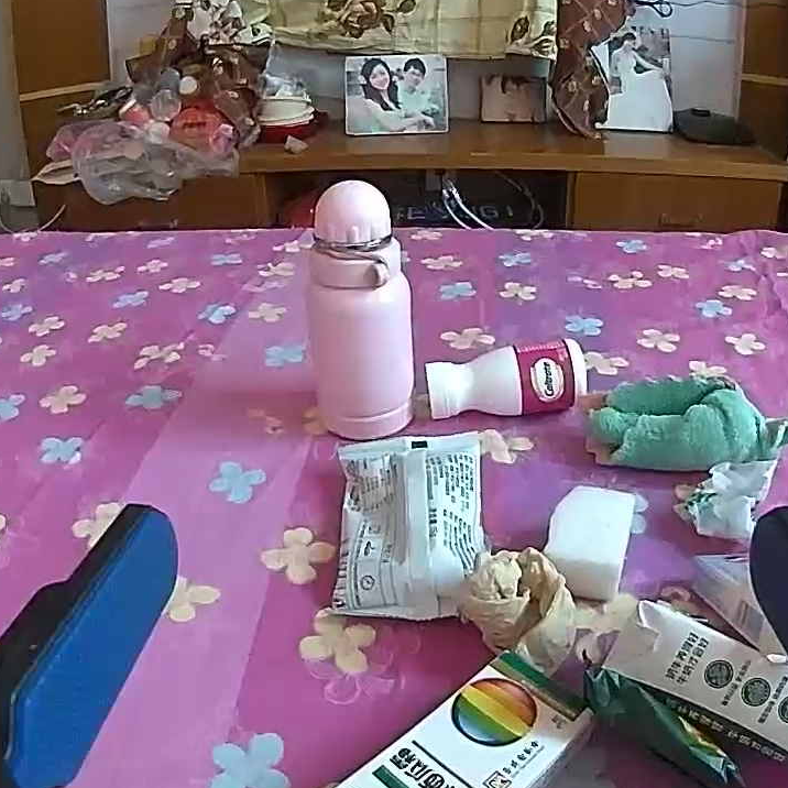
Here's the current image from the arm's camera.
Q1. For an arm entering from the right edge of the camera's view, which of the dark green pack at (665, 734) or the small white bottle at (511, 376) is first in line? Answer in JSON.
A1. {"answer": "the dark green pack"}

Q2. If the image is split into two equal columns numbered 0 and 1 from the right, which holds the crumpled brown paper at (522, 598), column 1 or column 0? Answer in JSON.
A2. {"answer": "column 0"}

Q3. If someone blew on the crumpled brown paper at (522, 598) from the side facing away from the middle of the photo, which way would it drift in the image, right or left? Answer in JSON.
A3. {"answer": "left"}

Q4. For an arm entering from the right edge of the camera's view, which of the dark green pack at (665, 734) or the pink bottle at (356, 320) is first in line? Answer in JSON.
A4. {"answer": "the dark green pack"}

Q5. If someone pokes the right side of the pink bottle at (356, 320) from the camera's perspective, does it slide closer or farther with respect to the small white bottle at (511, 376)? Answer in JSON.
A5. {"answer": "farther"}

